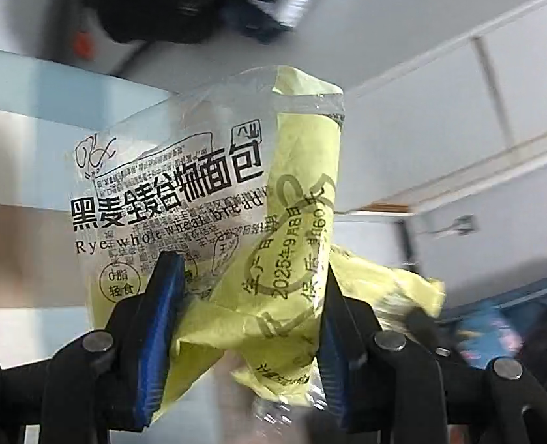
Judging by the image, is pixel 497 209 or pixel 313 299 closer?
pixel 313 299

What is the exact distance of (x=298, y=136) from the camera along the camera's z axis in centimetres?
10.5

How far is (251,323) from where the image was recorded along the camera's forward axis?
9.9 cm

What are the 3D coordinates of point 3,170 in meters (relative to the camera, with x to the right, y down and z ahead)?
(-0.163, -0.027, 0.202)

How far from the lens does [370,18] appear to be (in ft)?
1.261

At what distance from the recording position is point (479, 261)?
1491mm

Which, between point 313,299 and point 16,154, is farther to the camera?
point 16,154

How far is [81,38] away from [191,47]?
39.6cm

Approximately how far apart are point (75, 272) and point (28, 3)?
2.581ft

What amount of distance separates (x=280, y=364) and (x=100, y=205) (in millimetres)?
79

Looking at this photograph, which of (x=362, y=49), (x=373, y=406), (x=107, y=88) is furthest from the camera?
(x=362, y=49)

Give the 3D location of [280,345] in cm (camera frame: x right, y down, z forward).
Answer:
(0.2, 3.2, 10.2)

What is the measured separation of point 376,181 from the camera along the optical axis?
87.8 cm

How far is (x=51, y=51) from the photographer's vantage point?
70.7 centimetres

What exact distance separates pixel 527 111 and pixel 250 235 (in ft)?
2.439

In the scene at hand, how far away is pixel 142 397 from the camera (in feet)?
0.231

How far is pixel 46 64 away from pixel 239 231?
0.231 metres

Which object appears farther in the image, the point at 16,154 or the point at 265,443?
the point at 265,443

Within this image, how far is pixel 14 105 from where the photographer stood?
0.703ft

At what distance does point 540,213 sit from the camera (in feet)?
4.255

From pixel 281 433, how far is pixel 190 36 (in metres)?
0.489

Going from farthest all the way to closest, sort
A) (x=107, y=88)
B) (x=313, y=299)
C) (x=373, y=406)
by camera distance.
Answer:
(x=107, y=88) → (x=313, y=299) → (x=373, y=406)

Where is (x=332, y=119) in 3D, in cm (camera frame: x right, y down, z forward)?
(1.6, -2.8, 10.6)
